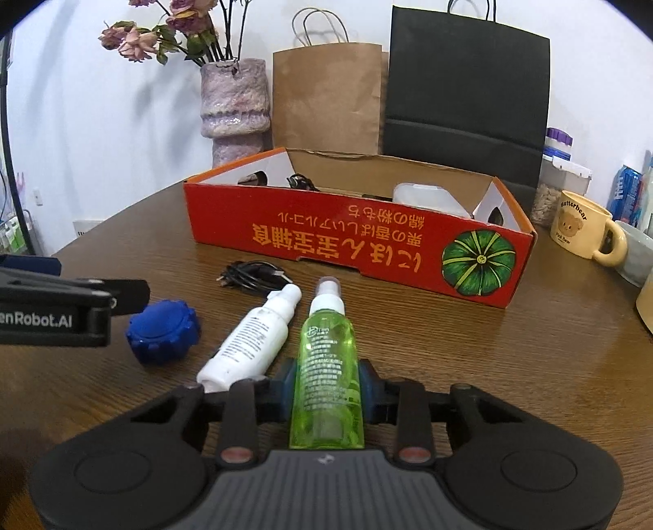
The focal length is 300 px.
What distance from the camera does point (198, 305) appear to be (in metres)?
0.224

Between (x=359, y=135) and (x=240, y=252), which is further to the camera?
(x=359, y=135)

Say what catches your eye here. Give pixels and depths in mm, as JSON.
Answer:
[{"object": "yellow bear mug", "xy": [584, 230], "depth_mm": 309}, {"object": "white spray bottle", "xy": [253, 334], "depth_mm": 163}, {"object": "green spray bottle", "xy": [327, 359], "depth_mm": 126}]

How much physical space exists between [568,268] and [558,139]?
0.220 metres

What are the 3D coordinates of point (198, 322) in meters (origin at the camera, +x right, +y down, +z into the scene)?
(-0.091, 0.020, 0.199)

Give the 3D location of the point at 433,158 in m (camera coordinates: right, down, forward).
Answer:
(0.159, -0.206, 0.406)

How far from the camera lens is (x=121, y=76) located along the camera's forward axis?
526mm

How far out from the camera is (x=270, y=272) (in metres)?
0.234

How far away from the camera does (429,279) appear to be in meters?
0.238

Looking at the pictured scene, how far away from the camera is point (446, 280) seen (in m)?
0.232

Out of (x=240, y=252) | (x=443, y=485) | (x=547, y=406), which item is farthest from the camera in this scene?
(x=240, y=252)

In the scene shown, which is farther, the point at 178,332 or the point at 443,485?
the point at 178,332

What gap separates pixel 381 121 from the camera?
44.3cm

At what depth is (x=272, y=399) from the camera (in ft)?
0.314

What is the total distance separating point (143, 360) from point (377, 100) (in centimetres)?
48.7

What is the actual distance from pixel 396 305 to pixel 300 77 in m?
0.456

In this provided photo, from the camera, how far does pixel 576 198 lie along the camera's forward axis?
1.154ft

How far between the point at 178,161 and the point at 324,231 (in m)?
0.618
